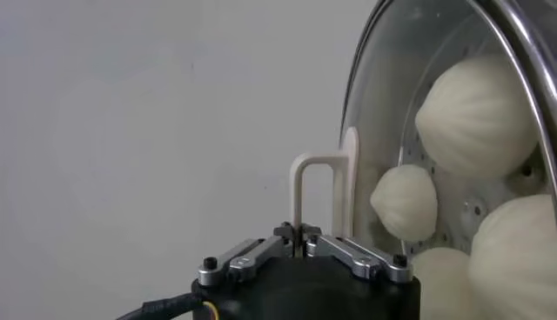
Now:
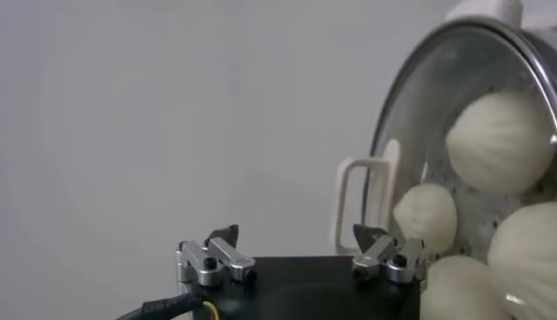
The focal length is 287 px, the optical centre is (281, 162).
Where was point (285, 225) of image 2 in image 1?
[266, 215]
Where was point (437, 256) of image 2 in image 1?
[419, 243]
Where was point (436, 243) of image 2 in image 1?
[417, 233]
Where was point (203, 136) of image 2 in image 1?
[167, 130]
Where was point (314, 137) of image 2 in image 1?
[287, 119]
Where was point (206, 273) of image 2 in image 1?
on the gripper
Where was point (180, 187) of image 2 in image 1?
[150, 187]
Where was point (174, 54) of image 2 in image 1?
[122, 42]
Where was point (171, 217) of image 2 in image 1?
[145, 220]
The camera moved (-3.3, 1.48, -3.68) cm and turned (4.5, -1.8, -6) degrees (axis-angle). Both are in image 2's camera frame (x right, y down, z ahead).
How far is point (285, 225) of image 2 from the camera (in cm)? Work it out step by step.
In image 1: (266, 215)
Lens distortion: small
With the camera's turn undone = (266, 215) rotated by (-4.5, 1.8, 6) degrees = (268, 237)
Disparity in x = 268 − 285 = -17 px
Pixels from centre = 268 − 281 = -13 px
Depth = (focal length × move right − pixels from centre × move ahead) ÷ disparity = (287 × (-3.3) − (-13) × (-3.68)) ÷ (-17) = (-947.1 − 47.84) ÷ (-17) = -994.94 ÷ (-17) = 58.5 cm
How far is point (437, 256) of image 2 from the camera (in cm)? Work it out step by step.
In image 1: (419, 243)
Lens distortion: small
With the camera's turn undone = (419, 243) rotated by (-4.5, 1.8, 6) degrees = (423, 285)
Disparity in y = 285 − 256 = 29 px
Pixels from centre = 285 − 162 = 123 px
Depth = (focal length × move down − pixels from centre × move ahead) ÷ disparity = (287 × 1.48 − 123 × (-3.68)) ÷ 29 = (424.76 − (-452.64)) ÷ 29 = 877.4 ÷ 29 = 30.3 cm
